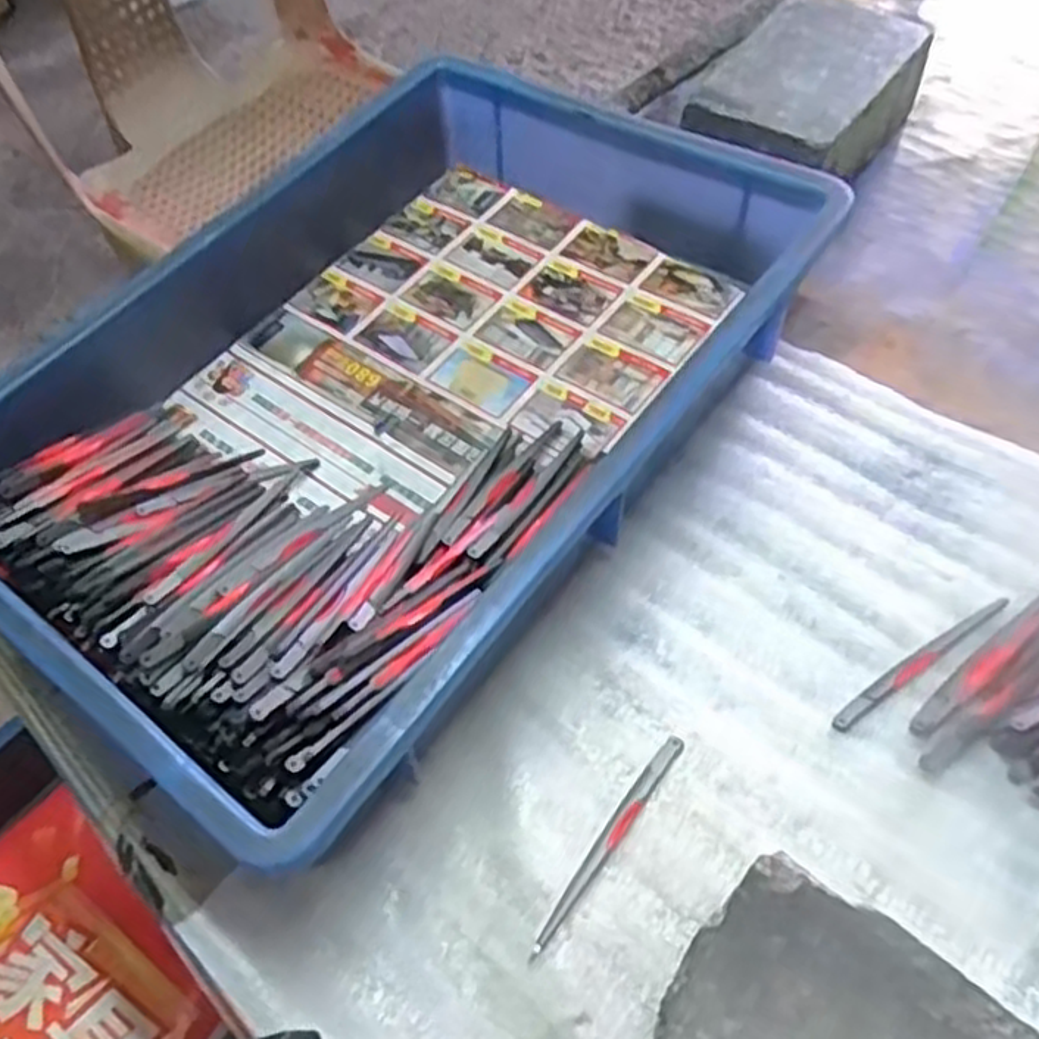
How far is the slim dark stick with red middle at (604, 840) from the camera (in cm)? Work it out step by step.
Opposite edges: (677, 737), (530, 958)
Actual size ≈ 10.8 cm
Size in pixels = √((677 − 530)² + (958 − 737)²) = 265 px
Focal length ≈ 950 px
Depth = focal length × actual size ÷ size in pixels = 950 × 10.8 ÷ 265 = 38.7 cm
